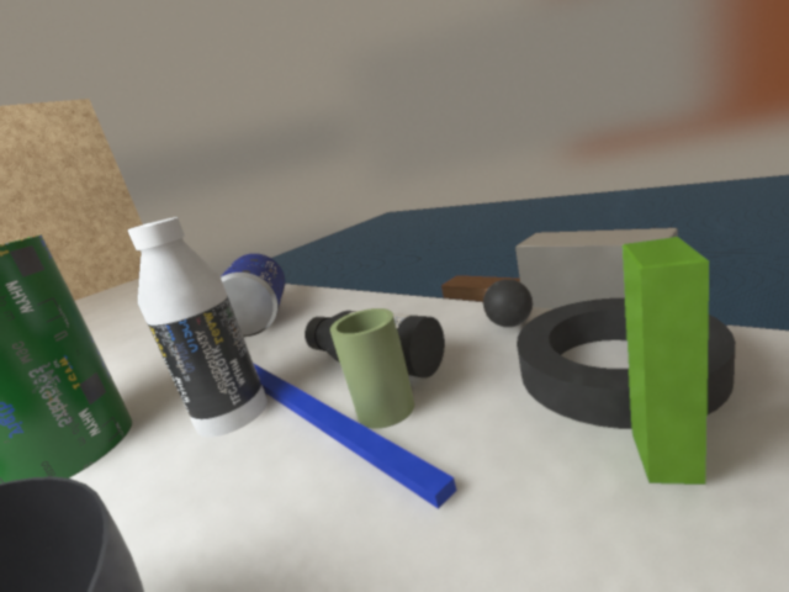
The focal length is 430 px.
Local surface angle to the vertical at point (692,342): 0 deg
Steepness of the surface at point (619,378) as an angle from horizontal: 0 deg
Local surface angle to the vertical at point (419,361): 0 deg
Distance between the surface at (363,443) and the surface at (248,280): 0.27 meters
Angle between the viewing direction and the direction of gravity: 71 deg
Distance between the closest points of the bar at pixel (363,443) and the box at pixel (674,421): 0.08 meters
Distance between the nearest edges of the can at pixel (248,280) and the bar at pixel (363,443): 0.08 meters
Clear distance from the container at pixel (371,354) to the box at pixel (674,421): 0.12 meters
